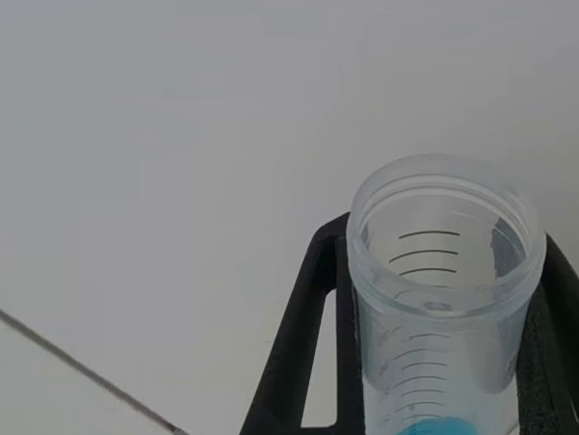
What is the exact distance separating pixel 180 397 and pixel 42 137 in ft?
0.47

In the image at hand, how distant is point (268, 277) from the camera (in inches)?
12.76

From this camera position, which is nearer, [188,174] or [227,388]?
[188,174]

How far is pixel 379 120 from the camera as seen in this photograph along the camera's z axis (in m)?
0.32

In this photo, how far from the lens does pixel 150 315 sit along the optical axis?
0.31 meters

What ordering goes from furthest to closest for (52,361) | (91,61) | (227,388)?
(227,388)
(52,361)
(91,61)

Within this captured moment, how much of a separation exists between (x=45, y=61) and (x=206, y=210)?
90 mm

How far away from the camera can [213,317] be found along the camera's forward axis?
1.049 ft

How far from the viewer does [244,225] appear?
313 millimetres

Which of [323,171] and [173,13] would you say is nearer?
[173,13]

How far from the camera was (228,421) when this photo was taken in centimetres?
33.8

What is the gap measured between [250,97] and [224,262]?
0.08 m

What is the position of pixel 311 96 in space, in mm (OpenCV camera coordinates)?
(12, -58, 306)

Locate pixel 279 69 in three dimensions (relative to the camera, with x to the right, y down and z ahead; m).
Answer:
(-0.003, -0.068, 0.298)

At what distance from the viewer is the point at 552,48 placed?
13.57 inches

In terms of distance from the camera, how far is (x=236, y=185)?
0.31 m

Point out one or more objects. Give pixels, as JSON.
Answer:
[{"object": "blue-pigment test tube", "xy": [436, 366]}]

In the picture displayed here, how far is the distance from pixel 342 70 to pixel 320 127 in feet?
0.10
